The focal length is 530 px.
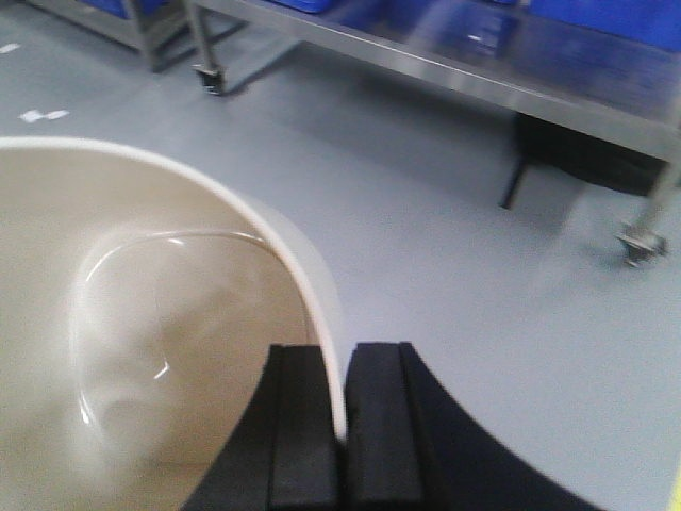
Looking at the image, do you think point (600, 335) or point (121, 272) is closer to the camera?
point (121, 272)

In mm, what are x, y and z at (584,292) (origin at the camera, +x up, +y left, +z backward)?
(-126, -570, -1251)

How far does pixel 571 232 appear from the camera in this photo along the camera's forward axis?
1375 mm

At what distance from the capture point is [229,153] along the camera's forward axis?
1649 mm

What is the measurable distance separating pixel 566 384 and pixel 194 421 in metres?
1.056

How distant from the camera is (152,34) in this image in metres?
1.977

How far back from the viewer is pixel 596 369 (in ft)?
3.679

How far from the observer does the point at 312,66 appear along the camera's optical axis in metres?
1.973

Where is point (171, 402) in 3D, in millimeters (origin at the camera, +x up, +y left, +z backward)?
(-67, 68, -215)

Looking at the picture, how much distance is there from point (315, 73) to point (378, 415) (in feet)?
6.392

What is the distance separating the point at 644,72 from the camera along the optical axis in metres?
1.177

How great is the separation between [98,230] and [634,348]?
1222mm

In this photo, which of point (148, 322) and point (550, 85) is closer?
point (148, 322)

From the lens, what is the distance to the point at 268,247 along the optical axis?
0.614 ft

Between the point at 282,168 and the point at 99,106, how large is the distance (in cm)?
75.4

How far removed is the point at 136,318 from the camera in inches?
8.17

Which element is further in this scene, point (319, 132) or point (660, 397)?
point (319, 132)
